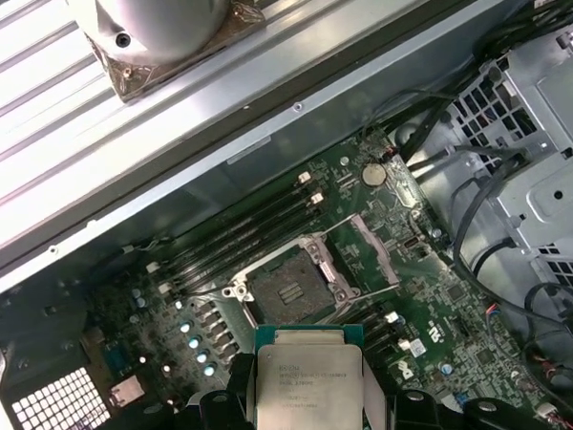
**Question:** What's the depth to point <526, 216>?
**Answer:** 24.5 cm

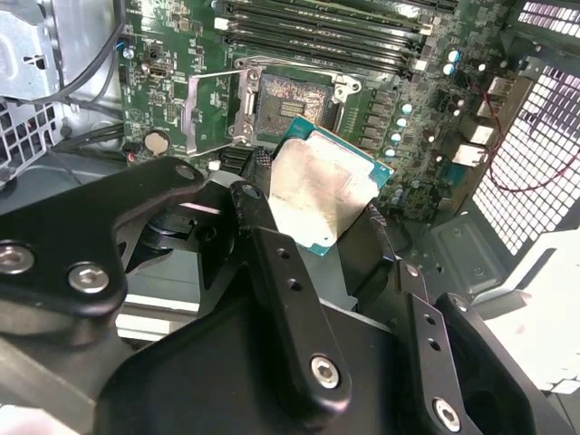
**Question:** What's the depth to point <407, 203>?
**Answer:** 35.5 cm

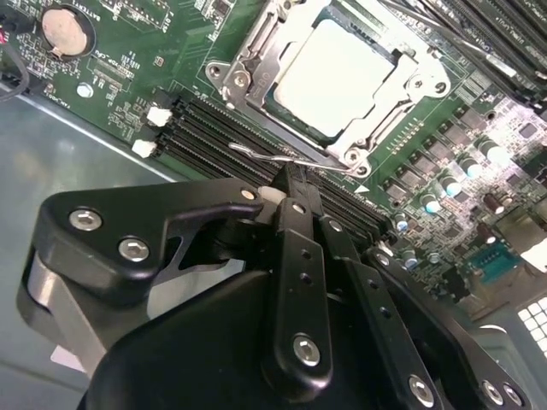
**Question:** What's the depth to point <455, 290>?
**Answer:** 21.6 cm

